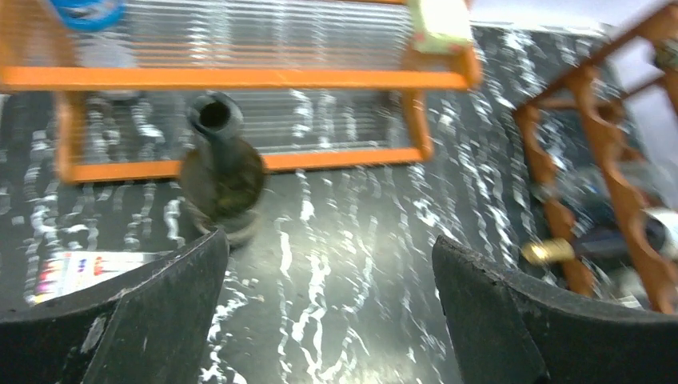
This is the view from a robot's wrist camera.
* **the spot at pixel column 261, row 263 compared to the spot at pixel column 220, row 134, nearer:** The spot at pixel column 220, row 134.
* **the spot at pixel column 605, row 258 compared to the spot at pixel column 625, row 224, nearer:** The spot at pixel column 625, row 224.
* **the spot at pixel column 600, row 109 compared to the spot at pixel column 52, row 46, nearer:** The spot at pixel column 52, row 46.
* **the spot at pixel column 307, row 363 range from camera:** 43.4 cm.
* **Distance (the spot at pixel column 625, row 224, the spot at pixel column 220, row 134):** 54.1 cm.
